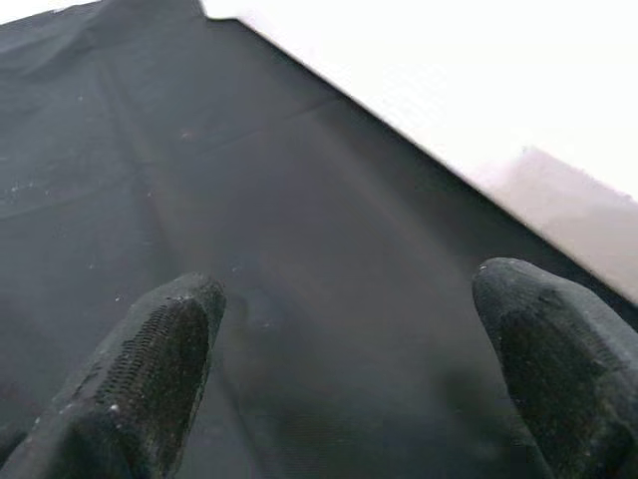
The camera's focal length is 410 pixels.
Q: distance between point [250, 182] and point [162, 45]? (in inches) Just the number.
8.2
Distance of point [83, 145] from the lens? (in inches) Just the number.
10.0
Q: distance between point [421, 192] and point [13, 162]? (in inches) Just the number.
9.7
